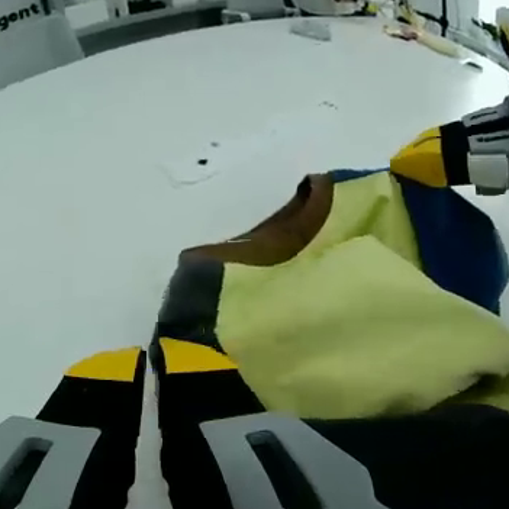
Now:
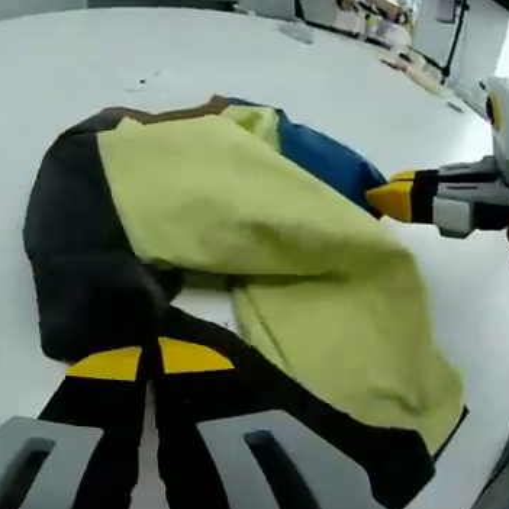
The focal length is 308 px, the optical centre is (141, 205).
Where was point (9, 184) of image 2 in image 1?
hidden
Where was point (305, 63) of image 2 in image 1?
[341, 69]
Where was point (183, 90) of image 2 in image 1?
[252, 162]
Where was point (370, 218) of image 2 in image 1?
out of view
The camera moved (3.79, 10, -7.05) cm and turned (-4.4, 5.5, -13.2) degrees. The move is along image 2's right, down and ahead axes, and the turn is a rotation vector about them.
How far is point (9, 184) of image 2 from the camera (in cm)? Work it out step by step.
Same point in image 1: hidden, so can't triangulate
Depth ≈ 22.8 cm
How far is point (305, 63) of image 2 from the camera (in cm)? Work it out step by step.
Same point in image 1: (341, 69)
Lens distortion: too large to triangulate
Depth ≈ 53.3 cm
